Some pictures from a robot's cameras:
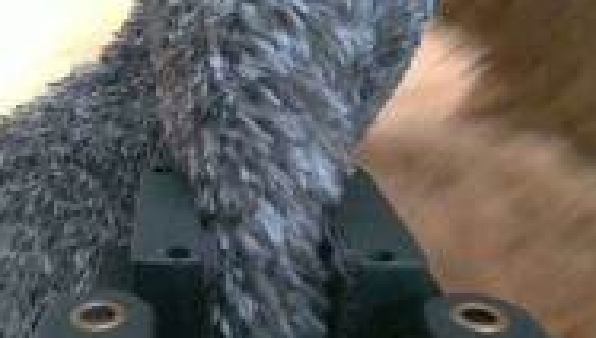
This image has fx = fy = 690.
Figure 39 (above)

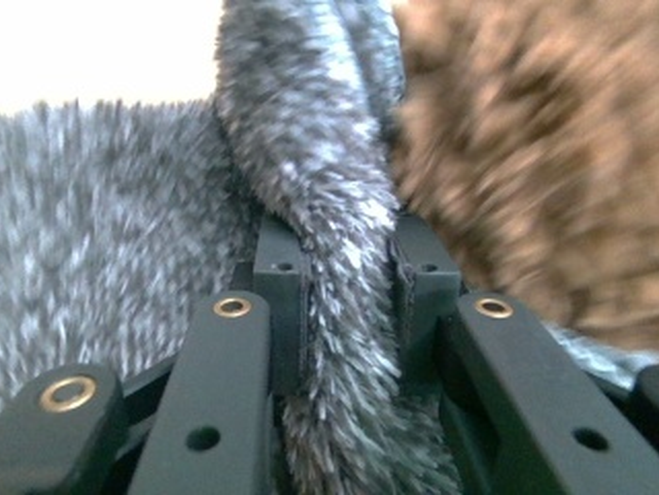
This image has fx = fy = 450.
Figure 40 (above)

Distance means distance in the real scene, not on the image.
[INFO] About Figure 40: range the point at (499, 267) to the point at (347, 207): 4 cm.
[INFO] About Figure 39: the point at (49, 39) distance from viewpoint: 29 cm.
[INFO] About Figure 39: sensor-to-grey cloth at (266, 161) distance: 10 cm.
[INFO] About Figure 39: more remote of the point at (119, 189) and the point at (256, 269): The point at (119, 189).
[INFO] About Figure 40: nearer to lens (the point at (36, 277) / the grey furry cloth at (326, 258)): The grey furry cloth at (326, 258).
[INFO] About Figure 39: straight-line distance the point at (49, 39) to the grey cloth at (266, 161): 23 cm.
